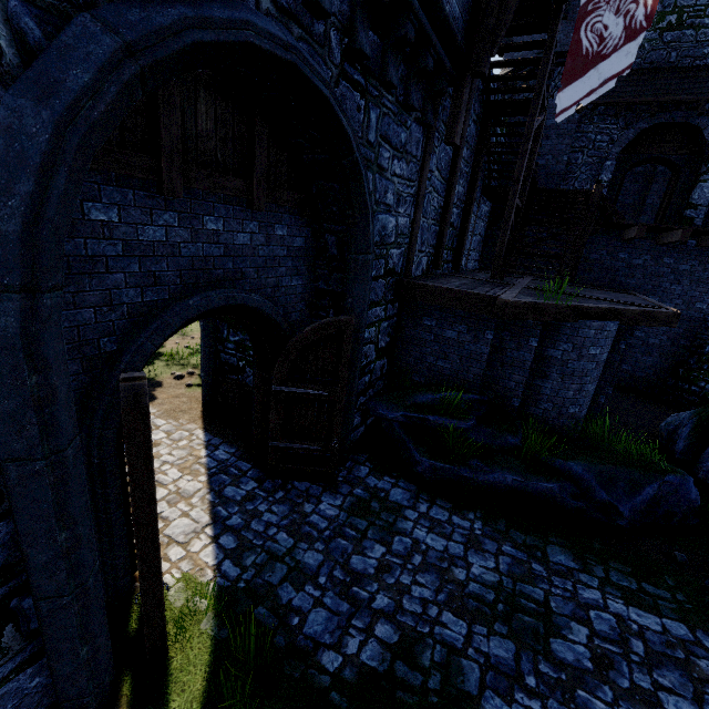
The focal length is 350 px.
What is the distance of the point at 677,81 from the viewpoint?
40.9ft

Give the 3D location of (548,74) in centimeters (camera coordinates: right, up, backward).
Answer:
(503, 723, -916)

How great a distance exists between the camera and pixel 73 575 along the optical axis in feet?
9.74

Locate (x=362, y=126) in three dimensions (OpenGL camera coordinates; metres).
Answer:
(0.13, 3.49, -5.44)

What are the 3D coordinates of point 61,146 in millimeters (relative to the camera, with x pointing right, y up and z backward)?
(-1810, 1283, -2189)

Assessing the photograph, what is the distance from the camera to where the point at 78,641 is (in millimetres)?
3150

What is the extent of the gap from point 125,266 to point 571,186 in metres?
17.1

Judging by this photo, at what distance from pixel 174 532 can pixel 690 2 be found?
21795mm

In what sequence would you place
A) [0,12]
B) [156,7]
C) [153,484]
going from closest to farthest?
[0,12] < [156,7] < [153,484]

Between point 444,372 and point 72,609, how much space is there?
760 cm

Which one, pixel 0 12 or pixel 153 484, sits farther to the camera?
pixel 153 484

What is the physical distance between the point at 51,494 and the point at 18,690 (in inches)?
77.5

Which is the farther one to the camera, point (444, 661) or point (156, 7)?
point (444, 661)

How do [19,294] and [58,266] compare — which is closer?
[19,294]

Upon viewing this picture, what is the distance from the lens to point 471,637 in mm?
4449

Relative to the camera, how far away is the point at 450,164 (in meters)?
9.48

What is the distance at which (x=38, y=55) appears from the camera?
7.12ft

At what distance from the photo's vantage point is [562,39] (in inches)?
680

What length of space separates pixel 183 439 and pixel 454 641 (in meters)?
6.59

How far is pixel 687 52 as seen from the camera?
1248cm

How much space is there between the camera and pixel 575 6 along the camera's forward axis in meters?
16.8

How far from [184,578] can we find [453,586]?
12.7ft

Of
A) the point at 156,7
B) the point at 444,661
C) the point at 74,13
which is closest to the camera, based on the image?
the point at 74,13
